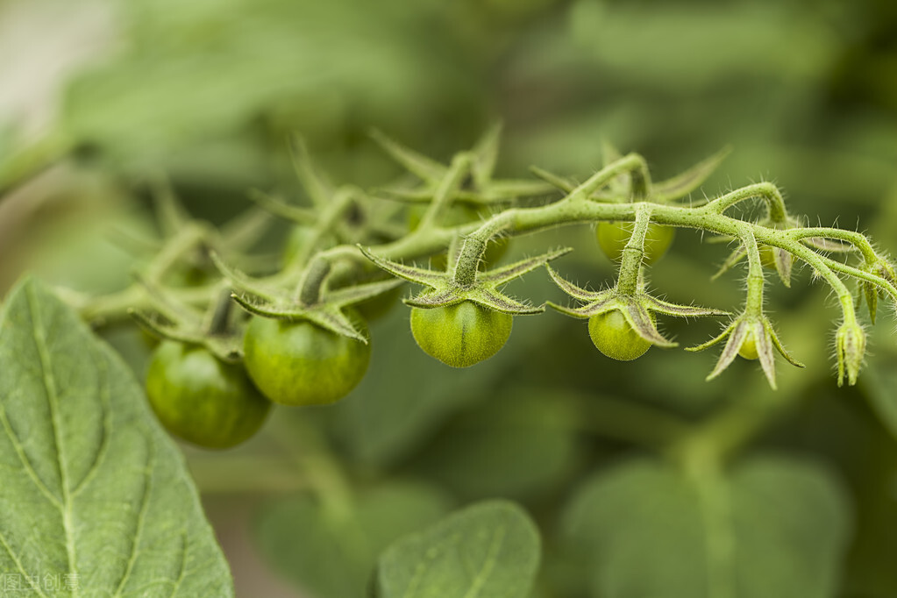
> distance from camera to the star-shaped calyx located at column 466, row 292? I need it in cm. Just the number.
15.8
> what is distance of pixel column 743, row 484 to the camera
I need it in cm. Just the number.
25.2
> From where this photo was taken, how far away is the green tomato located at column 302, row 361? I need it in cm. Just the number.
17.1
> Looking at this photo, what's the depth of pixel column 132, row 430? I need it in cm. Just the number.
17.6
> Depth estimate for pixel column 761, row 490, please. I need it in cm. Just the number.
25.1
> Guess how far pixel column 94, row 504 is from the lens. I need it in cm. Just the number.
17.1
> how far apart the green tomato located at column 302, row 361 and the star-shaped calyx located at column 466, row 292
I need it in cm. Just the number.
2.7
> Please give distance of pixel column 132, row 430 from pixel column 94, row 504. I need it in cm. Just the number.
1.1
